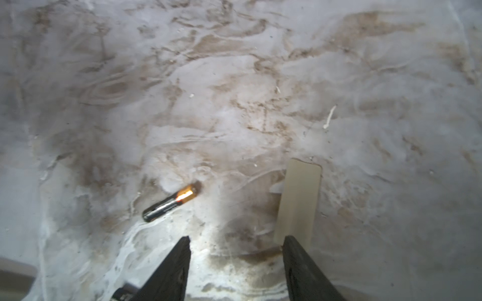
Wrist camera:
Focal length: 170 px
the battery horizontal side vs hand: Left.
fingertips to the battery along approach axis: 1.4 inches.
